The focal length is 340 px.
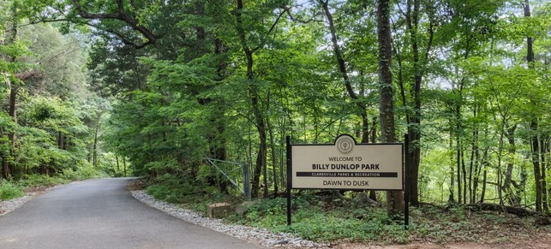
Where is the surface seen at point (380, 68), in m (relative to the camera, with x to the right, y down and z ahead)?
(2.13, -1.15, 6.88)

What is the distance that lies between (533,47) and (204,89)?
10470mm

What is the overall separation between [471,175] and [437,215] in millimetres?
2771

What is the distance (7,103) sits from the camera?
18430mm

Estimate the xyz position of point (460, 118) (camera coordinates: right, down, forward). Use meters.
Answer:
(4.85, -0.16, 8.86)

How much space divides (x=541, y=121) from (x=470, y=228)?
378cm

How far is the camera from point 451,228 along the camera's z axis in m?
6.41

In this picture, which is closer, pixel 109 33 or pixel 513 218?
pixel 513 218

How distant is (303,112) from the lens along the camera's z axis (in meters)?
9.82

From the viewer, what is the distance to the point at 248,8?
849cm

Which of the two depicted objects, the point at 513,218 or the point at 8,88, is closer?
the point at 513,218

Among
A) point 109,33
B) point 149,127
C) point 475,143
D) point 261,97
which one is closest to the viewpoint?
point 475,143

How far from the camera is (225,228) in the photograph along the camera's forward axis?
23.1 feet

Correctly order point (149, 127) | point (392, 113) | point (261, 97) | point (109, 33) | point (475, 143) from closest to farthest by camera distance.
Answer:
point (392, 113)
point (475, 143)
point (261, 97)
point (149, 127)
point (109, 33)

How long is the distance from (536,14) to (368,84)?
7666mm

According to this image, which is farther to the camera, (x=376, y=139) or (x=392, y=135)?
(x=376, y=139)

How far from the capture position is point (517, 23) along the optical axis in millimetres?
8785

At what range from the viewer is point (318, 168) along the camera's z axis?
253 inches

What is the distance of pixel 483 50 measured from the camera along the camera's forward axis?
9635 mm

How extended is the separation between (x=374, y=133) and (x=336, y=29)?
12.6 ft

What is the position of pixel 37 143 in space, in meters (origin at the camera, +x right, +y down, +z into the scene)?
(-13.81, 1.09, 19.49)

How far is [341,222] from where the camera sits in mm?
6467

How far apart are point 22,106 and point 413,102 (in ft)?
68.8
